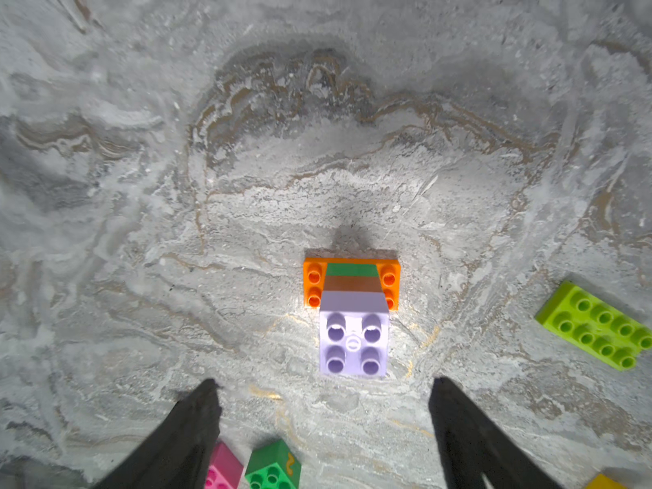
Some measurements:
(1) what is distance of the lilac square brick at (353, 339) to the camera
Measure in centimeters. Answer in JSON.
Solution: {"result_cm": 12.3}
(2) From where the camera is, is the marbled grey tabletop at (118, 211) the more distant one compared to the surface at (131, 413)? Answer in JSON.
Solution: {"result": false}
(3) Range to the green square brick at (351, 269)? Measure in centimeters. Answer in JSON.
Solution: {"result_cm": 16.8}
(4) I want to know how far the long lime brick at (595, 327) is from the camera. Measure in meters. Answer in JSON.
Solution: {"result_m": 0.178}
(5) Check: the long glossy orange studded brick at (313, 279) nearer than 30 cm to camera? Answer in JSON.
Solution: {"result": true}
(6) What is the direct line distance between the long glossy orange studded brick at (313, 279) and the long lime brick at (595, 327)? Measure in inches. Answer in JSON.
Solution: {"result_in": 7.4}
